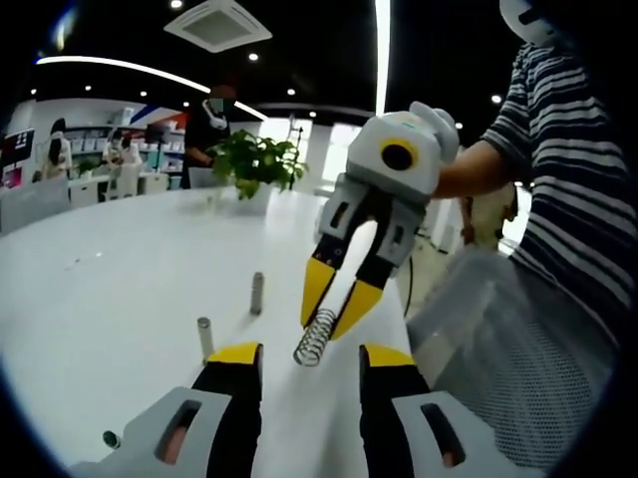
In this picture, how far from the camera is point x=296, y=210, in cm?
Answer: approximately 100.7 cm
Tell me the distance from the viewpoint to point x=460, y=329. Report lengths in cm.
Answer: approximately 22.6 cm
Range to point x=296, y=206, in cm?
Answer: approximately 112.3 cm
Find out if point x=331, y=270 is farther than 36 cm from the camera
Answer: no
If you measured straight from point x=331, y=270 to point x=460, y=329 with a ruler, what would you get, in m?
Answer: approximately 0.227 m
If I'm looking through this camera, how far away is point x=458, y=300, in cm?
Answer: approximately 24.5 cm
